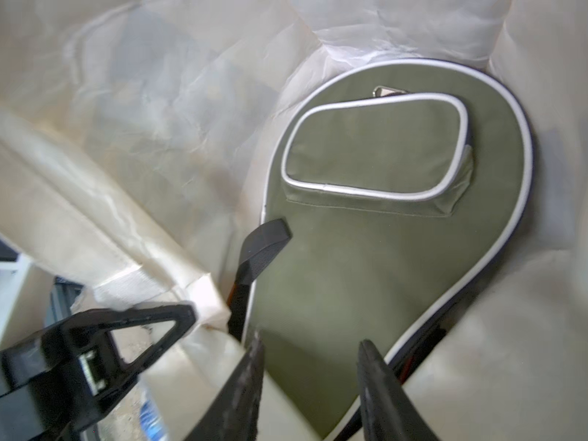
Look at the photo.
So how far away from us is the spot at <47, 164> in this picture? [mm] Around 144 mm.
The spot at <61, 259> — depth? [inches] Around 6.1 in.
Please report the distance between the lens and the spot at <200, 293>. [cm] Around 20.8 cm.
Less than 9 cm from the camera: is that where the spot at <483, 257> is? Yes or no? No.
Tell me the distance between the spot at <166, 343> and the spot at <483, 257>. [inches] Around 8.9 in.
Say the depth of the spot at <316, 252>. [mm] Around 194 mm.
